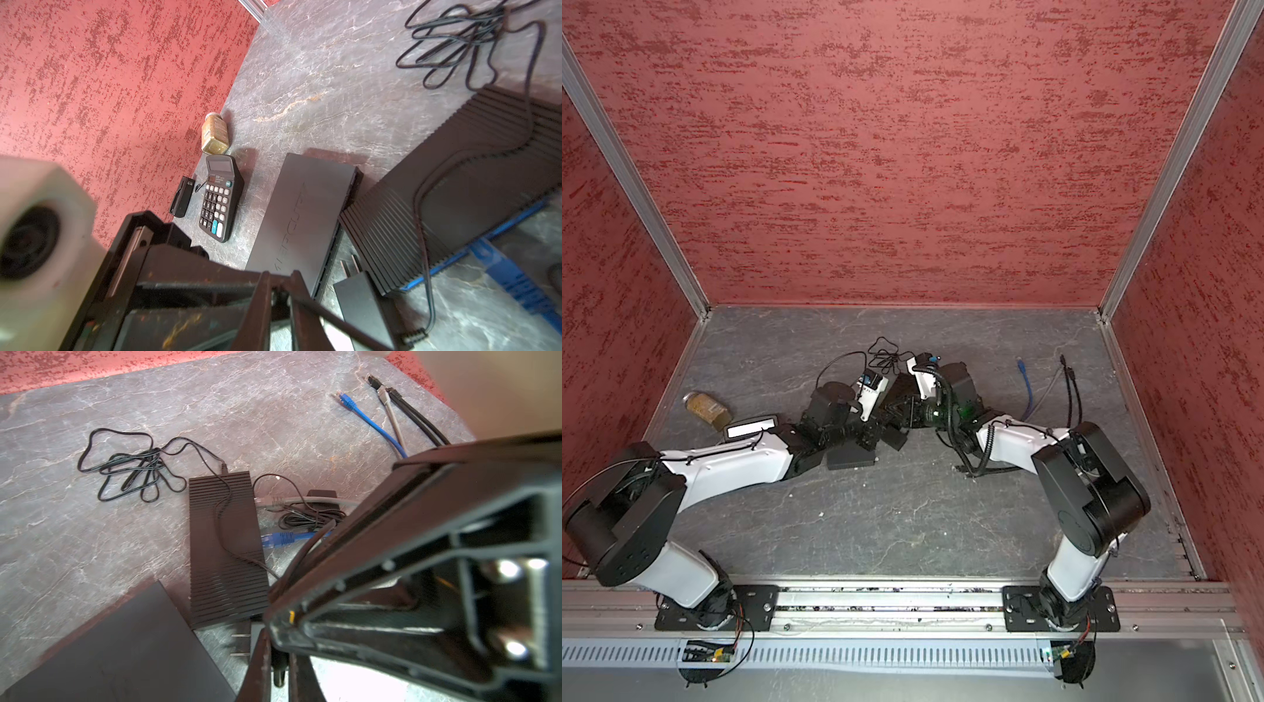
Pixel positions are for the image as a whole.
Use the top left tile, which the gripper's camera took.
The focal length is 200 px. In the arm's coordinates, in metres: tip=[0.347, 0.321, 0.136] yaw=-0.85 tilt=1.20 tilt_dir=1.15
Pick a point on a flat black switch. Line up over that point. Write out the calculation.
Flat black switch: pixel (300, 213)
Going straight down, the gripper lands at: (366, 287)
Error right in the picture ~ -0.056 m
Error up in the picture ~ 0.071 m
Picture right, in the arm's axes = (cos(yaw), sin(yaw)) = (cos(-0.85), sin(-0.85)) = (0.660, -0.751)
Picture up, in the arm's axes = (-sin(yaw), cos(yaw)) = (0.751, 0.660)
Move = error right * picture right + error up * picture up = -0.056 * (0.660, -0.751) + 0.071 * (0.751, 0.660) = (0.016, 0.089) m
Target = tip + move = (0.347, 0.321) + (0.016, 0.089) = (0.363, 0.410) m
Length of the move = sqrt(0.016**2 + 0.089**2) = 0.090 m
Lined up already (within 0.02 m)? 0.090 >= 0.02, so no
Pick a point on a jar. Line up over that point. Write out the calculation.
Jar: pixel (215, 134)
Going straight down, the gripper lands at: (366, 287)
Error right in the picture ~ -0.262 m
Error up in the picture ~ 0.290 m
Picture right, in the arm's axes = (cos(yaw), sin(yaw)) = (cos(-0.85), sin(-0.85)) = (0.660, -0.751)
Picture up, in the arm's axes = (-sin(yaw), cos(yaw)) = (0.751, 0.660)
Move = error right * picture right + error up * picture up = -0.262 * (0.660, -0.751) + 0.290 * (0.751, 0.660) = (0.045, 0.388) m
Target = tip + move = (0.347, 0.321) + (0.045, 0.388) = (0.392, 0.709) m
Length of the move = sqrt(0.045**2 + 0.388**2) = 0.391 m
Lined up already (within 0.02 m)? 0.391 >= 0.02, so no
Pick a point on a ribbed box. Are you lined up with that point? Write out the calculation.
Ribbed box: pixel (455, 198)
Going straight down, the gripper lands at: (366, 287)
Error right in the picture ~ 0.073 m
Error up in the picture ~ 0.045 m
Picture right, in the arm's axes = (cos(yaw), sin(yaw)) = (cos(-0.85), sin(-0.85)) = (0.660, -0.751)
Picture up, in the arm's axes = (-sin(yaw), cos(yaw)) = (0.751, 0.660)
Move = error right * picture right + error up * picture up = 0.073 * (0.660, -0.751) + 0.045 * (0.751, 0.660) = (0.082, -0.025) m
Target = tip + move = (0.347, 0.321) + (0.082, -0.025) = (0.429, 0.296) m
Length of the move = sqrt(0.082**2 + (-0.025)**2) = 0.086 m
Lined up (within 0.02 m)? 0.086 >= 0.02, so no
